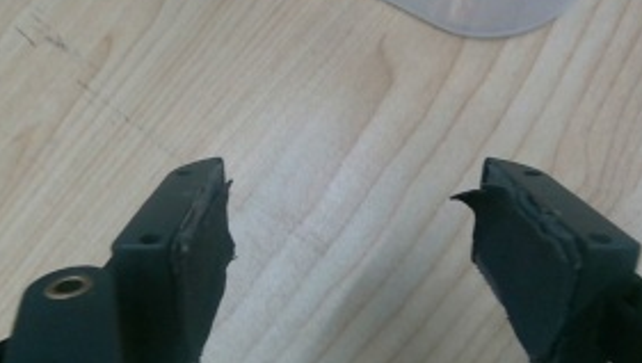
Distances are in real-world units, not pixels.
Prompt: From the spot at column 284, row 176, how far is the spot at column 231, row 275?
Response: 0.034m.

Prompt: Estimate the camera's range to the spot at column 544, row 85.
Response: 0.146m.

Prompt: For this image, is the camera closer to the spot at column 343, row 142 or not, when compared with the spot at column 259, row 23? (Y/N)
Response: Y.

